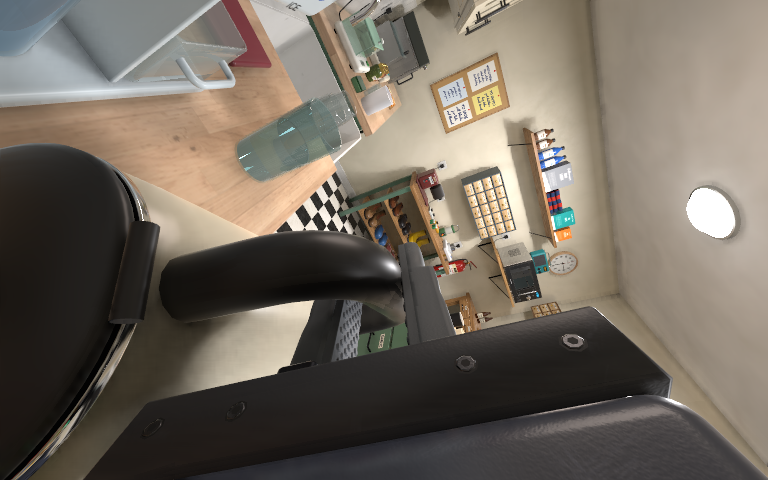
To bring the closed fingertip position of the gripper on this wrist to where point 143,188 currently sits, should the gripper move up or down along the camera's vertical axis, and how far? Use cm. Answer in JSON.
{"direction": "up", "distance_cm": 3.3}

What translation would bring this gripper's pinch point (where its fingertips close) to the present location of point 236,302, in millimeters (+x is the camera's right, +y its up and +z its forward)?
(-43, -5, -68)

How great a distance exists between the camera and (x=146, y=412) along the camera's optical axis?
0.070 meters

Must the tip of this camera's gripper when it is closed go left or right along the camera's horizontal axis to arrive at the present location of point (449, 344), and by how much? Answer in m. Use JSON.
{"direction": "right", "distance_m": 0.016}

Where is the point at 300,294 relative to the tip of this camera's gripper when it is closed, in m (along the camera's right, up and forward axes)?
(-0.024, -0.002, -0.067)

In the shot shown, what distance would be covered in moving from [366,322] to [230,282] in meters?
0.138

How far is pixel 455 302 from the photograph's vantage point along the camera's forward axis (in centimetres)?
364.4

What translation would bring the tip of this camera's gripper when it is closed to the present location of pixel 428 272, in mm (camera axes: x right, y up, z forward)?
(20, 1, -39)

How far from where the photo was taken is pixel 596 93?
7.929 feet

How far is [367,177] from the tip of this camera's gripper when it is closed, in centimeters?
301.0

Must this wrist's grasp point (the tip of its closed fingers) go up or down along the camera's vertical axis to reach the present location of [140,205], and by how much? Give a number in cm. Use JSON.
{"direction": "up", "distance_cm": 2.6}

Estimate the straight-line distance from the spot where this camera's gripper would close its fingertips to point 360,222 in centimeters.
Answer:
317.1

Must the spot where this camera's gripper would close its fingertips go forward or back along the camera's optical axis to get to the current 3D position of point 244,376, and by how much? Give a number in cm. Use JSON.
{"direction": "back", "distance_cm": 3.1}

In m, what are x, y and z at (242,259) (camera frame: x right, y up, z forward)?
(-0.043, -0.006, 0.086)

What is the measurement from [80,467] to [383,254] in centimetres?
10.6

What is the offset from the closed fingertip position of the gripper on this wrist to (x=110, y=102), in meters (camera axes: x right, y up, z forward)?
(-0.313, 0.172, 0.173)

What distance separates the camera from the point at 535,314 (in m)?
3.366

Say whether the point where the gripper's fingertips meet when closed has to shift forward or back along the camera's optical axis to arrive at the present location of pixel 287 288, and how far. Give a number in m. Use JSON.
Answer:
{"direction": "back", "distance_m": 0.070}

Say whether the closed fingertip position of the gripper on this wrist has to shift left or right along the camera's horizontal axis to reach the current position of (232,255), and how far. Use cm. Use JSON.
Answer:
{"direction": "left", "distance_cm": 4.4}

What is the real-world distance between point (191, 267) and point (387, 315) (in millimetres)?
96
